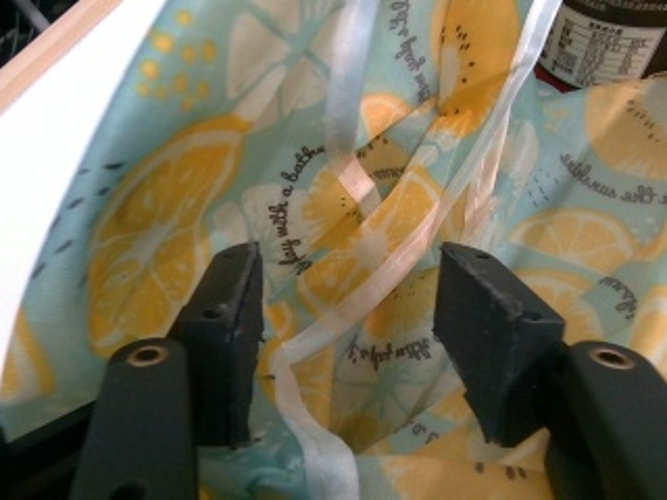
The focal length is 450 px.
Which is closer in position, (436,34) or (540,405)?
(540,405)

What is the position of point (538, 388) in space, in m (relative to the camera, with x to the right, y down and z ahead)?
(0.033, 0.022, 0.074)

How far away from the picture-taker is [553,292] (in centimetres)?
13.7

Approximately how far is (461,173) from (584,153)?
1.79 inches

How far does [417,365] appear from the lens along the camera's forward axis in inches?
4.99

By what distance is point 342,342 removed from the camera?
0.424 ft

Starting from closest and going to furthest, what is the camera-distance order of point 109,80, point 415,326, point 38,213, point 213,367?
point 213,367 → point 415,326 → point 38,213 → point 109,80

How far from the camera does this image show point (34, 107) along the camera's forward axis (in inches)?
9.45

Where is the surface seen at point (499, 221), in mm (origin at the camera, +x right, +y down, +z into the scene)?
(51, -9, 143)

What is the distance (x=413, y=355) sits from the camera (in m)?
0.131

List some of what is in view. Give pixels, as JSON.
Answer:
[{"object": "white ribbon drawstring", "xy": [359, 303]}]

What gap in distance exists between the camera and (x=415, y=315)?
0.121 m

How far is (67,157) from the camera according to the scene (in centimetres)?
21.7

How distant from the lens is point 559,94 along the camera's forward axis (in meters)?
0.151

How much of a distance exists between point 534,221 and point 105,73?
0.748ft

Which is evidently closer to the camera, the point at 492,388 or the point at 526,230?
the point at 492,388

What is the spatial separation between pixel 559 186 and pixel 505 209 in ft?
0.065

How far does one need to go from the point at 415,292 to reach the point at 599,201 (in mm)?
68
